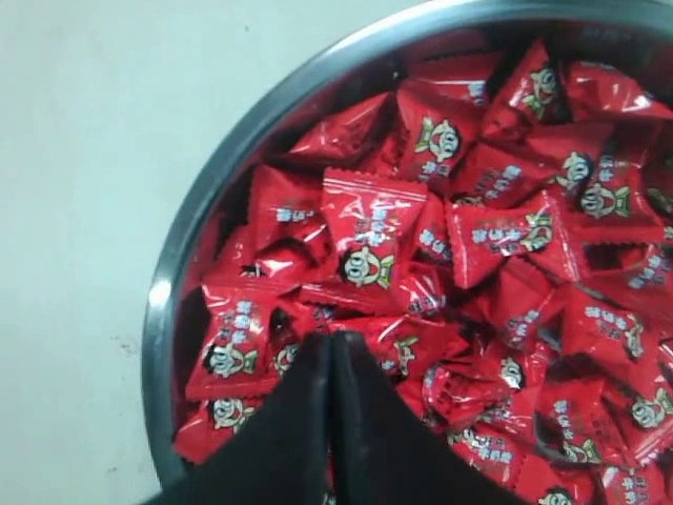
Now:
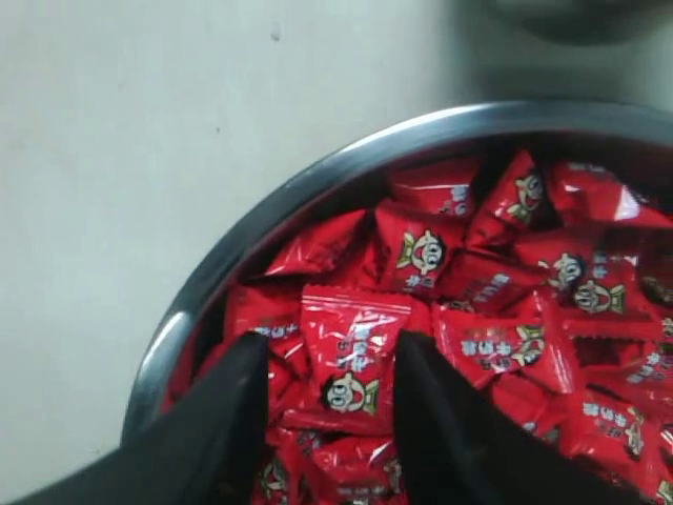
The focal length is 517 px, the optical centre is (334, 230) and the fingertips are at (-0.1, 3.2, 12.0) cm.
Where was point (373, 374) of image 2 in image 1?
[389, 249]
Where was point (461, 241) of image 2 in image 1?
[476, 135]
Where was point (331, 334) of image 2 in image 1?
[350, 214]
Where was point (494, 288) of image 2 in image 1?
[506, 182]
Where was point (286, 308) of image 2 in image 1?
[308, 194]
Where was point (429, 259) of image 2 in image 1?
[445, 147]
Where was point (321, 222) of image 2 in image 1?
[345, 108]
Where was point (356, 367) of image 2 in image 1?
[373, 242]
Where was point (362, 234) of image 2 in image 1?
[382, 121]
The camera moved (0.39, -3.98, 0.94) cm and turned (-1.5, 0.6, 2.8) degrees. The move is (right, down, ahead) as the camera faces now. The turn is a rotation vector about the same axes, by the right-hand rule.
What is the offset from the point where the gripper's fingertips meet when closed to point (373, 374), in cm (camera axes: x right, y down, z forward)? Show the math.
In image 1: (389, 249)
Lens distortion: small
Corrected for the turn = (389, 249) rotated by (1.5, -0.6, -2.8) degrees = (384, 233)
Parallax in y = 233 - 374 = -141 px
Pixels from centre = 233 - 230 = 3 px
Depth = (focal length * move down - pixels from centre * move ahead) / parallax = (517 * (-3.98) - 3 * 0.94) / (-141) = (-2057.66 - 2.82) / (-141) = -2060.48 / (-141) = 14.6 cm
Right of the camera = (x - centre x) * depth / focal length = (373 - 334) * 14.6 / 517 = 1.1 cm
Down from the camera = (y - centre y) * depth / focal length = (374 - 230) * 14.6 / 517 = 4.1 cm
From the fingertips = (right, down, depth) - fingertips = (1.1, 4.1, 14.6) - (-0.1, 3.2, 12.0) = (1.2, 0.9, 2.6) cm
Between the fingers? no
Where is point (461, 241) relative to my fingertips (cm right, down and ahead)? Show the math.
In image 1: (476, 135)
Lens distortion: small
Corrected for the turn = (476, 135) rotated by (1.5, -0.6, -2.8) degrees = (466, 115)
Parallax in y = 115 - 241 = -126 px
Pixels from centre = 115 - 230 = -115 px
Depth = (focal length * move down - pixels from centre * move ahead) / parallax = (517 * (-3.98) - (-115) * 0.94) / (-126) = (-2057.66 - (-108.1)) / (-126) = -1949.56 / (-126) = 15.5 cm
Right of the camera = (x - centre x) * depth / focal length = (461 - 334) * 15.5 / 517 = 3.8 cm
Down from the camera = (y - centre y) * depth / focal length = (241 - 230) * 15.5 / 517 = 0.3 cm
From the fingertips = (right, down, depth) - fingertips = (3.8, 0.3, 15.5) - (-0.1, 3.2, 12.0) = (3.9, -2.9, 3.5) cm
Between the fingers? no
